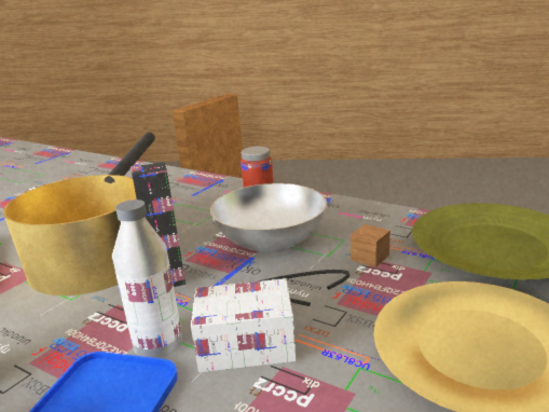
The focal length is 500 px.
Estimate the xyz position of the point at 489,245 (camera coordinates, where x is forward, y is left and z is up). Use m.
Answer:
(0.778, -0.343, -0.063)

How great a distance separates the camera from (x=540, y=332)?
57.3cm

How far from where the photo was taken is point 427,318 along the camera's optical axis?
2.022 ft

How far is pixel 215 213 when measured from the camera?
0.84 metres

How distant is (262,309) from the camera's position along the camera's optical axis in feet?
1.83

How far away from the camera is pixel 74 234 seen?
697 millimetres

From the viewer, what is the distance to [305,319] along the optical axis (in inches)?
25.22

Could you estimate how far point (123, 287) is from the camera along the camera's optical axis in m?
0.56

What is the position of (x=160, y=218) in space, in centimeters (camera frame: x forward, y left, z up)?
(69.1, 15.7, -1.8)

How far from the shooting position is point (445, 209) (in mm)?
875

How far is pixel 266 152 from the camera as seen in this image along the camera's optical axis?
99.3 cm

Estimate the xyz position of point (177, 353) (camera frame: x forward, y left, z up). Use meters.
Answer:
(0.599, 0.116, -0.177)

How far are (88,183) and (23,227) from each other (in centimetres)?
18.8

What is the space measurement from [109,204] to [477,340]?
2.081 ft

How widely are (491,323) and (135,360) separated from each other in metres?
0.43
